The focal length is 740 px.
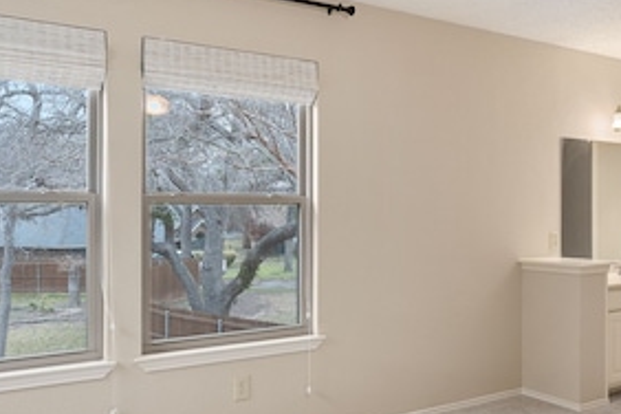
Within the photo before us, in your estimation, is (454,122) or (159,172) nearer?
(159,172)

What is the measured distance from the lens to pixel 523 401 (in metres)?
4.61

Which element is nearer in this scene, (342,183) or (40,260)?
(40,260)

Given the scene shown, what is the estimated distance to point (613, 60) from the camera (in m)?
5.27

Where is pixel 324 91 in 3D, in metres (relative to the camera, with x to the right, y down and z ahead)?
(0.09, -0.63, 4.07)

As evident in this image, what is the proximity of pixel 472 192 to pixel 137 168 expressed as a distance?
81.4 inches

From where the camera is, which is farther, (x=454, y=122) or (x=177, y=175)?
(x=454, y=122)

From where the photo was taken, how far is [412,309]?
4.36m

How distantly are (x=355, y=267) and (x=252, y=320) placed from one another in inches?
25.2

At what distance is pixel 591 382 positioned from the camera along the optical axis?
14.4 ft

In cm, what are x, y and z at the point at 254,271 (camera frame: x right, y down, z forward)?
(-28, 34, 398)

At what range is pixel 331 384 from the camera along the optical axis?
4082 millimetres

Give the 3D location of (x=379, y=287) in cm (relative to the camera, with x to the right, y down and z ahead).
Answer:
(41, 46, 425)

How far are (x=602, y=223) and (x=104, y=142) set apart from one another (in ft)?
11.7

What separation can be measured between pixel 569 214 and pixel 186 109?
2818 millimetres

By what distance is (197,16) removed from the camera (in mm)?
3741

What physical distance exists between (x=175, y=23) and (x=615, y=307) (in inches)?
123

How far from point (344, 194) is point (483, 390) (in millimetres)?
1626

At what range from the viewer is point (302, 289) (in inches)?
161

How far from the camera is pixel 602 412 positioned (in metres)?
4.28

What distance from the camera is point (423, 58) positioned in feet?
14.5
